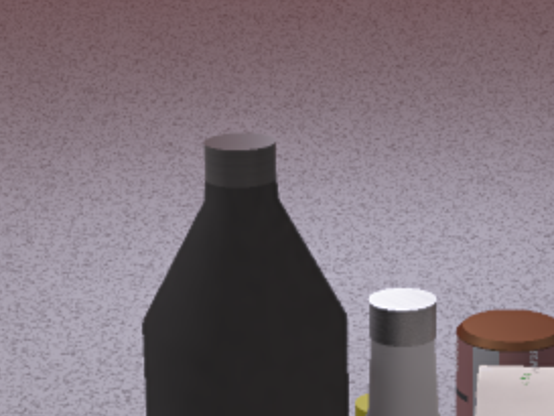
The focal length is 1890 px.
the spot at (388, 96) distance from lens ... 2.3 metres.
farther object (the spot at (84, 139) | the spot at (232, 59)) ... The spot at (232, 59).
camera range gap the spot at (544, 31) over the spot at (350, 291) ... 1.1 metres.
farthest of the spot at (315, 356) and the spot at (463, 291) ... The spot at (463, 291).
